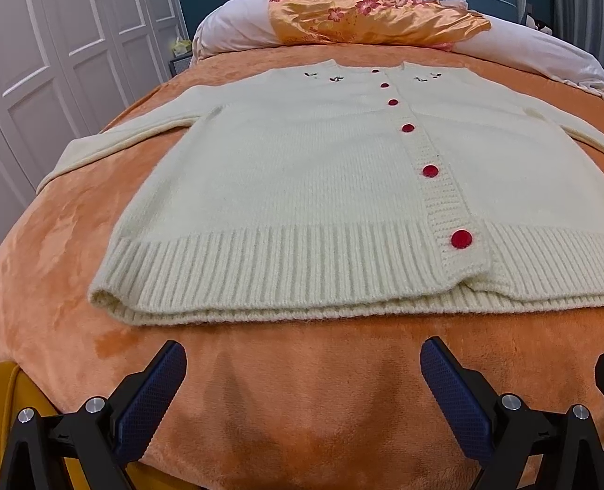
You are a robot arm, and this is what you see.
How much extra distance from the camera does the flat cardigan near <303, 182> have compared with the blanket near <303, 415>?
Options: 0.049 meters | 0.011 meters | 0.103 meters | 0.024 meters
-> 0.103 meters
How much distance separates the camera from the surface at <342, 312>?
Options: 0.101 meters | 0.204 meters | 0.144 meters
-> 0.144 meters
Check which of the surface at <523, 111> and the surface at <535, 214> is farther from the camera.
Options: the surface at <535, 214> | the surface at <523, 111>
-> the surface at <523, 111>
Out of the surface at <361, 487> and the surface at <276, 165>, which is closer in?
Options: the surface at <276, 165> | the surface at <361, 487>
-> the surface at <361, 487>
